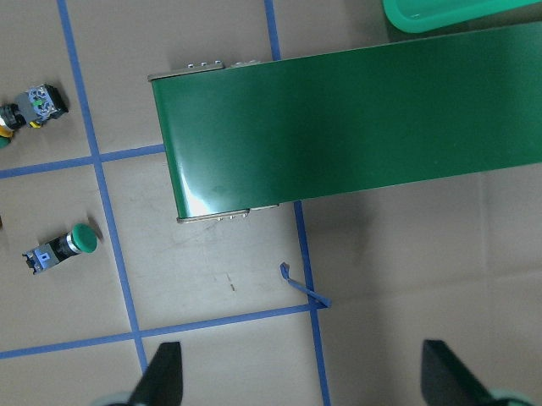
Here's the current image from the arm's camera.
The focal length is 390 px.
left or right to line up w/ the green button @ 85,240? left
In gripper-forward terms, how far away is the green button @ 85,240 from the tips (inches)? 12.3
